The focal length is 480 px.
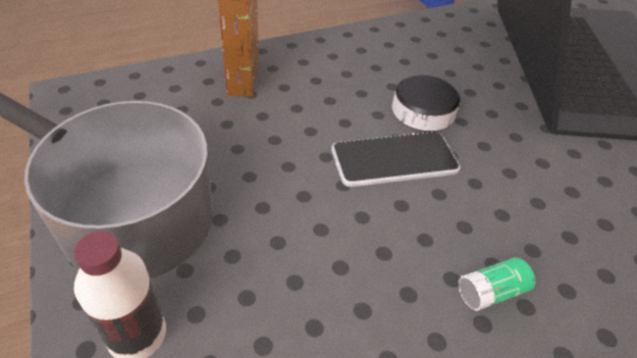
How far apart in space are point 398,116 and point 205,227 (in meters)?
0.30

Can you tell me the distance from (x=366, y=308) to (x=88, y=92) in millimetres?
484

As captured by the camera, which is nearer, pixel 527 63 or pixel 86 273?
pixel 86 273

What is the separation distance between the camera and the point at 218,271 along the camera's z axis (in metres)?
0.48

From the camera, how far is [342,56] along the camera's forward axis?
0.75 meters

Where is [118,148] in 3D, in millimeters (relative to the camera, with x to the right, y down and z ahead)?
(-233, -35, 540)

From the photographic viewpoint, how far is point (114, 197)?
0.53 meters

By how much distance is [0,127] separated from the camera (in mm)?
1765

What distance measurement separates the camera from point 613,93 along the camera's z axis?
0.70m

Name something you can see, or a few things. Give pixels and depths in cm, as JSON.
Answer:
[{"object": "battery", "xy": [496, 283], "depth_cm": 46.1}, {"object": "laptop", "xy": [600, 54], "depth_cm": 77.2}, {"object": "phone", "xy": [394, 159], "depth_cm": 59.4}, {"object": "can", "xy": [426, 103], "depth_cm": 62.9}]

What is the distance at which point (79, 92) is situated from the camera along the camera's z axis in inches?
25.73

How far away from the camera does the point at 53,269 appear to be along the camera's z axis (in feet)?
1.54

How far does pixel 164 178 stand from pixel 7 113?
0.18m

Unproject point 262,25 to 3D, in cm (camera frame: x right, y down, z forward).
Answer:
(-28.3, -77.6, 237.0)

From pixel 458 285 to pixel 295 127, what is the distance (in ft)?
0.93

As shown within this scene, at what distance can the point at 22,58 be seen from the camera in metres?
2.07
